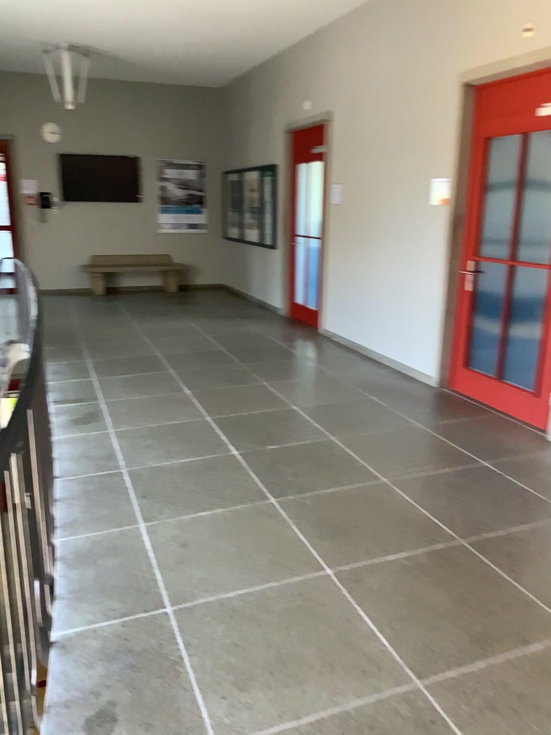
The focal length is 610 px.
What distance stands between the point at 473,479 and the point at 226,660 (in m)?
1.94

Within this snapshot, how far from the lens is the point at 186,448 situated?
153 inches

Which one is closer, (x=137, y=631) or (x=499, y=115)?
(x=137, y=631)

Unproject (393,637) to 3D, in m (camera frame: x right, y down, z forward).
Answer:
(0.43, 1.00, 2.20)

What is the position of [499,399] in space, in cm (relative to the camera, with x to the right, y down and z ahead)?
(167, 29, 453)

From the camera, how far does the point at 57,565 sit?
2.61 meters

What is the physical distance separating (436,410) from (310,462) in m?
1.36

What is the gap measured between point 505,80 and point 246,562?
3.66m

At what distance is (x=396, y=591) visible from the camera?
8.11ft

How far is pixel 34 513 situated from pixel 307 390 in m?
3.15

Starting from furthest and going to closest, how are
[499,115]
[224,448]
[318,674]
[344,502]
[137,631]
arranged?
[499,115]
[224,448]
[344,502]
[137,631]
[318,674]

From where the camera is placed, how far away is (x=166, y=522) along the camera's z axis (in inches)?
117

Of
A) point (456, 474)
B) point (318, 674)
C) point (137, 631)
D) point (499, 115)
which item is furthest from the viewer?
point (499, 115)

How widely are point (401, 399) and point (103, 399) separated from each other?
2.33m

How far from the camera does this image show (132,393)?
488 centimetres

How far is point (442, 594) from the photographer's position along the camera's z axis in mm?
2455

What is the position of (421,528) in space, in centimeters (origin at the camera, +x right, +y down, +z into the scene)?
(71, 82, 296)

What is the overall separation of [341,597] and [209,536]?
2.36ft

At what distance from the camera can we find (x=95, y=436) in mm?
4035

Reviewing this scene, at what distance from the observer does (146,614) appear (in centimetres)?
232

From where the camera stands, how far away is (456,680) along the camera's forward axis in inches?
79.3

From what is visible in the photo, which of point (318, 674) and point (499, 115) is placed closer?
point (318, 674)
